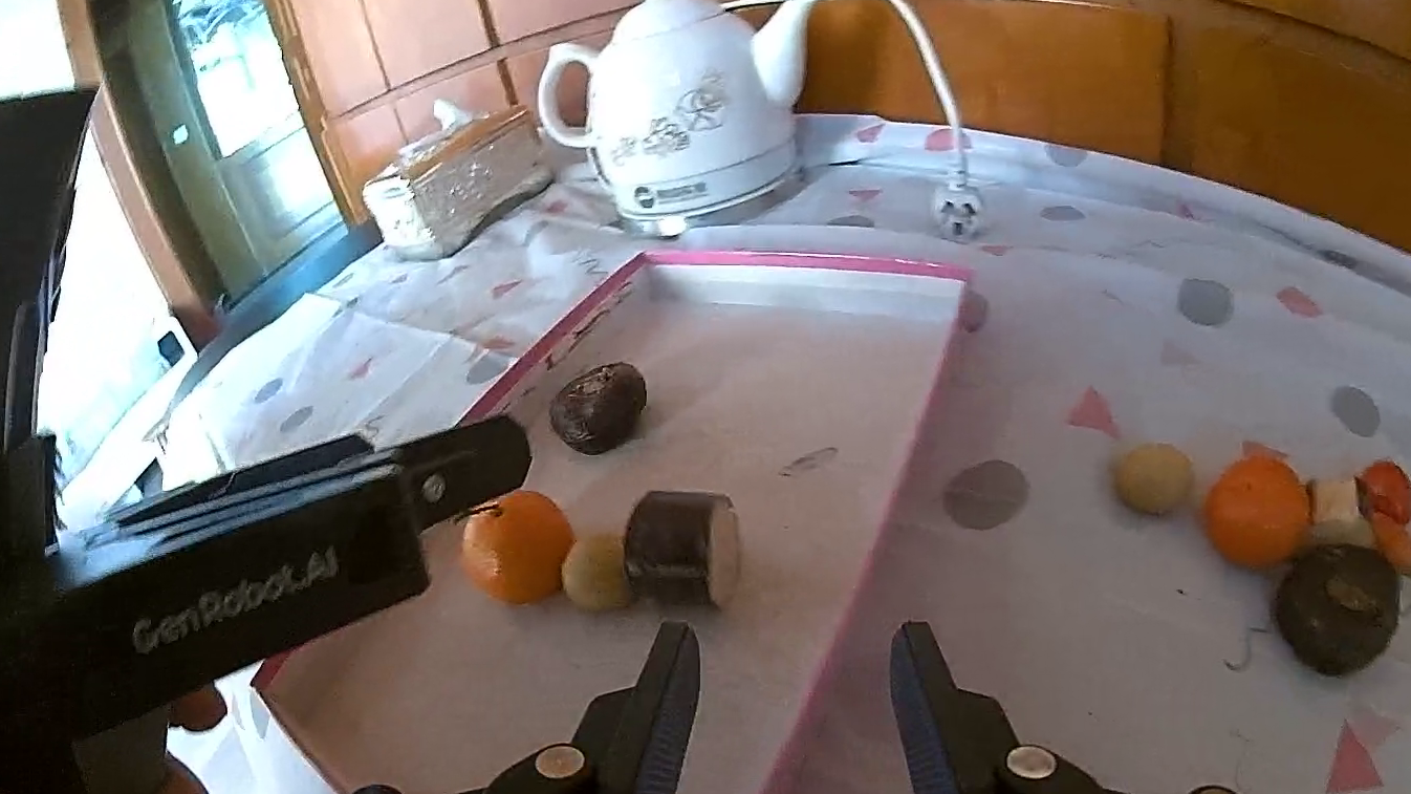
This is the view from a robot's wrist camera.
How wide is the dark fruit at (594,413), so I know how far to open the claw? Measure in centimetres. Digits only. Answer: 4.4
Can you tell me which is farther away, the tan round fruit at (1153,475) or the dark fruit at (594,413)? Answer: dark fruit
